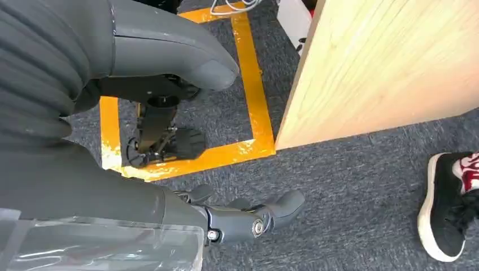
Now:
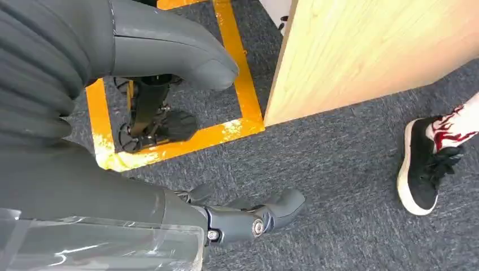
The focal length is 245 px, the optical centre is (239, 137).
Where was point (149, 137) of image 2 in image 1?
[156, 153]
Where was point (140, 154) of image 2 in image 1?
[146, 170]
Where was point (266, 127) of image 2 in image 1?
[277, 150]
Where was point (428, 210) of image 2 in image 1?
[453, 257]
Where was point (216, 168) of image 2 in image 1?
[222, 190]
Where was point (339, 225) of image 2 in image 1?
[350, 263]
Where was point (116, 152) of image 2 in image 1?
[123, 166]
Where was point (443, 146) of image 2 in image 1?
[473, 187]
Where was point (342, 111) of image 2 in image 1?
[359, 139]
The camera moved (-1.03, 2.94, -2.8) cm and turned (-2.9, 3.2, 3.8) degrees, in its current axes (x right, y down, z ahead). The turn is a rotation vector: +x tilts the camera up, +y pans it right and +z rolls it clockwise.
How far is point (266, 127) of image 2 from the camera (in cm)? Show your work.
Match in image 1: (277, 150)
Lens distortion: small
With the camera's turn undone = (277, 150) rotated by (2.9, -3.2, -3.8) degrees = (263, 135)
Parallax in y = 135 - 127 = 8 px, too small to triangulate
Estimated depth ≈ 77.5 cm
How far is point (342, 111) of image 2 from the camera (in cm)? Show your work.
Match in image 1: (359, 139)
Lens distortion: small
With the camera's turn undone = (359, 139) rotated by (2.9, -3.2, -3.8) degrees = (342, 119)
Parallax in y = 119 - 111 = 8 px, too small to triangulate
Estimated depth ≈ 79.3 cm
